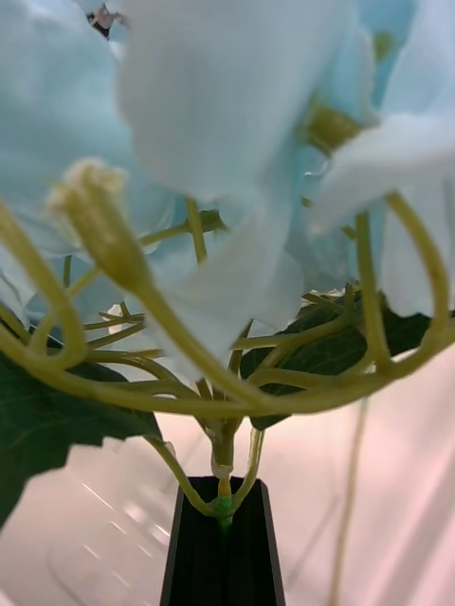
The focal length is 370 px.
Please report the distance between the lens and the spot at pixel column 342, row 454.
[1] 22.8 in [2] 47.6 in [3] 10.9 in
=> [3] 10.9 in
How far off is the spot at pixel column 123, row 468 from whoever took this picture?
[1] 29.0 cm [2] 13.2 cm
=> [1] 29.0 cm
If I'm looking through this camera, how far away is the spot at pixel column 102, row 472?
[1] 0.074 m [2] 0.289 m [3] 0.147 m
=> [2] 0.289 m
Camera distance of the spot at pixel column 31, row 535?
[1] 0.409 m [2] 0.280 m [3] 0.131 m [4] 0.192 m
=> [2] 0.280 m
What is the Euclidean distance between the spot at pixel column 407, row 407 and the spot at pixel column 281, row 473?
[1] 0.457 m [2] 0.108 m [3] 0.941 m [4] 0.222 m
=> [2] 0.108 m
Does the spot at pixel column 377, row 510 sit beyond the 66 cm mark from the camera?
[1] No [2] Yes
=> [1] No
